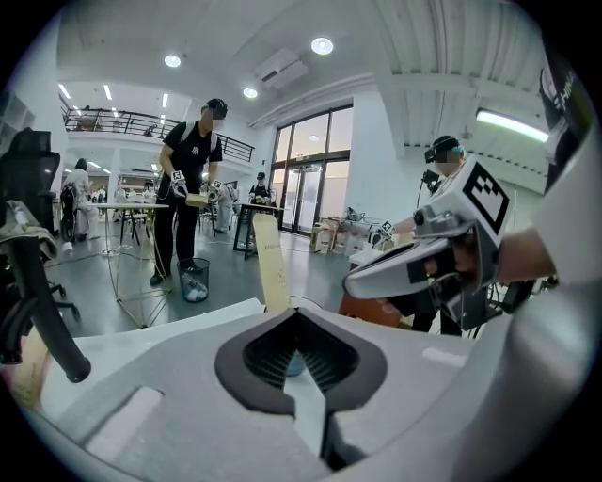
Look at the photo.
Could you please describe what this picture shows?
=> A fisheye view over a gripper shows a bright, high-ceilinged workspace where several people stand near tables, some of them using hand-held devices.
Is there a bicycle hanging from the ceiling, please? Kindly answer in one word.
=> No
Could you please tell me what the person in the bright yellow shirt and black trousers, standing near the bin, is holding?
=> The shirt is black, not yellow; a yellowish block-like object.
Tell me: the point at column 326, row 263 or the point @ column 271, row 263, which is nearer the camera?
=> The point @ column 271, row 263.
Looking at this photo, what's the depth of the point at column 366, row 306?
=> 0.82 m.
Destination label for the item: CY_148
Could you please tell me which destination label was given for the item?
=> The destination label given is CY_148.
